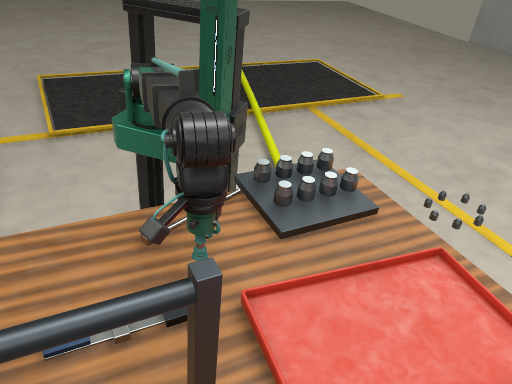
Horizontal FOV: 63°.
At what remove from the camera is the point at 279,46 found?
19.645 ft

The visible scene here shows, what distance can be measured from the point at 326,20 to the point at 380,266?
765.2 centimetres

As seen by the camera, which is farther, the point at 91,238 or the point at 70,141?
the point at 70,141

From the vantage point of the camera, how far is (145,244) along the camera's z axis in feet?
3.397

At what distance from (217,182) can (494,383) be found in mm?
675

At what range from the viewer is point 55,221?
7.852 feet

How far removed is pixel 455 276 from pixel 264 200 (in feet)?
1.725

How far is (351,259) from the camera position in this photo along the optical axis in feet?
3.481

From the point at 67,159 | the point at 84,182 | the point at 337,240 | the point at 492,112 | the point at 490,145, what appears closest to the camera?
the point at 337,240

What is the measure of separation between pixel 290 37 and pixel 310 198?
5.807 meters

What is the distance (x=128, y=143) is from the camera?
138.8cm

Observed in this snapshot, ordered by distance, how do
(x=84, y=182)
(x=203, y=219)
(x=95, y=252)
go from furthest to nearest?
(x=84, y=182) → (x=95, y=252) → (x=203, y=219)

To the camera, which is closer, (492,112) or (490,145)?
(490,145)

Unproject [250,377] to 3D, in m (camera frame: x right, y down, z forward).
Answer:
(-0.010, 0.338, 0.768)

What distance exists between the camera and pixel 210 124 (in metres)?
0.495

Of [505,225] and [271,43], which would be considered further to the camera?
[271,43]

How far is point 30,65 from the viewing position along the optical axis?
174.69 inches

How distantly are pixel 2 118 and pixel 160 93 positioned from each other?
10.646ft

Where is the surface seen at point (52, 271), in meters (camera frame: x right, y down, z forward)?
(-0.452, 0.177, 0.936)

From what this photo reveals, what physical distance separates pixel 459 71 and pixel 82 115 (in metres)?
4.898

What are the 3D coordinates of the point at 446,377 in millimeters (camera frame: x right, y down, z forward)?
(360, 350, 796)

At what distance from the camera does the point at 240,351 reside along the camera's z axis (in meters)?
0.811

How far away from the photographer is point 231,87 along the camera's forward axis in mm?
1451
